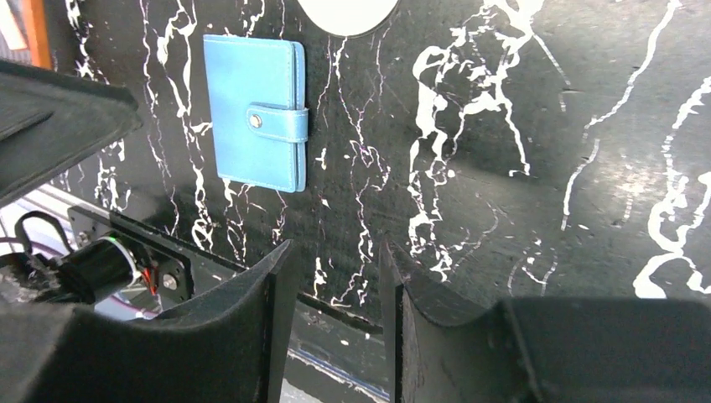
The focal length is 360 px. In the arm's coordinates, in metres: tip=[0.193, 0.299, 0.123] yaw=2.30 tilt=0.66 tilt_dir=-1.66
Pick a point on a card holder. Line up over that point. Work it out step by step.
Card holder: pixel (255, 67)
Where the gripper would land: (417, 175)
Offset right in the image: about -0.110 m
Offset up in the image: about 0.063 m
Image right, in the arm's axes = (cos(yaw), sin(yaw)) = (cos(2.30), sin(2.30)) = (-0.666, 0.746)
Image up, in the arm's axes = (-sin(yaw), cos(yaw)) = (-0.746, -0.666)
Move = offset right * image right + offset up * image up = -0.110 * (-0.666, 0.746) + 0.063 * (-0.746, -0.666) = (0.026, -0.124) m
New position = tip + move = (0.193, 0.299) + (0.026, -0.124) = (0.219, 0.175) m
Distance to move = sqrt(0.026^2 + (-0.124)^2) = 0.127 m
Already lined up (within 0.02 m)? 0.127 >= 0.02, so no
